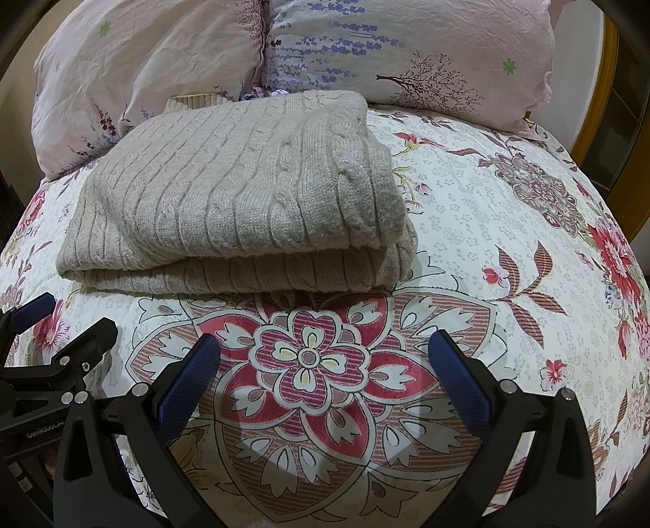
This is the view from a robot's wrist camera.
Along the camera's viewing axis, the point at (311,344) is 10 cm out.
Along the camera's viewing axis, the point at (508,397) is 5 cm out.
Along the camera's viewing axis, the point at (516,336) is 10 cm out.
